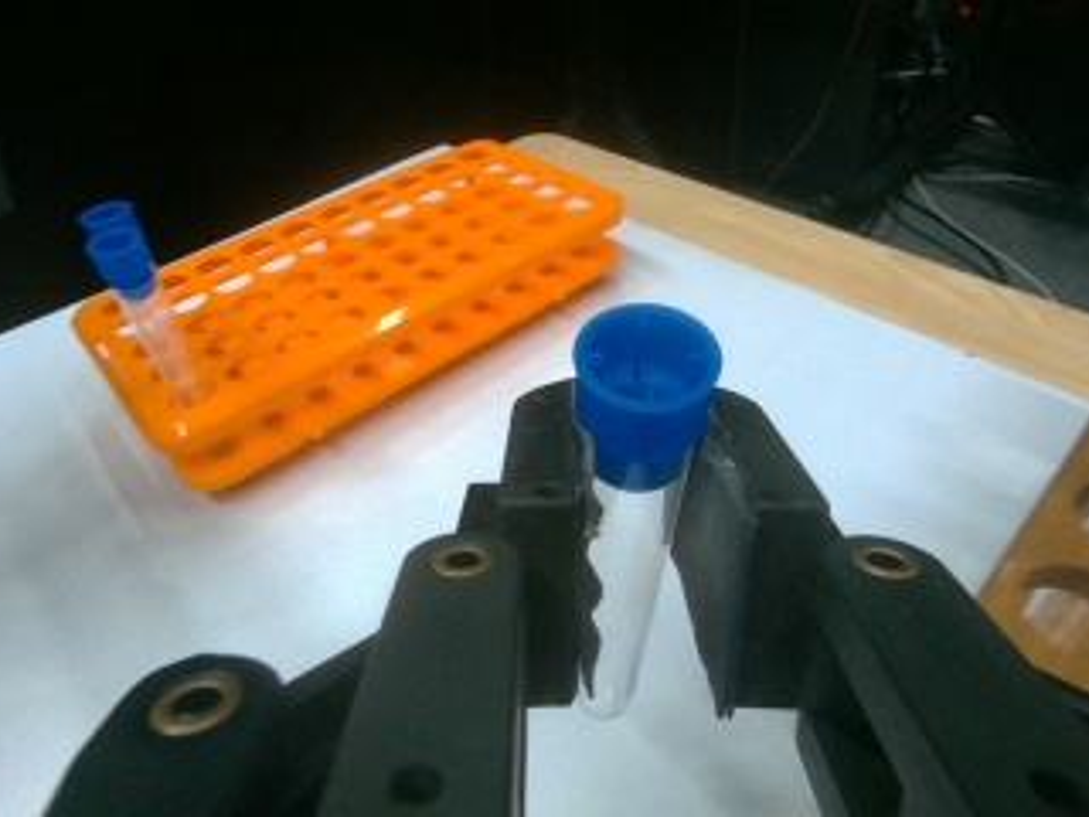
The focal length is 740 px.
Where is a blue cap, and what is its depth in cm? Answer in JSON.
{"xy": [644, 348], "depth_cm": 7.3}
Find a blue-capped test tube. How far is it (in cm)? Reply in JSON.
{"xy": [120, 253], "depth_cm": 23.1}
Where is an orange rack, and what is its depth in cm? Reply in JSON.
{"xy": [365, 287], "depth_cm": 32.8}
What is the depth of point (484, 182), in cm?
39.9
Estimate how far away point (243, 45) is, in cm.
95.0
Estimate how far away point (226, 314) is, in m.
0.32
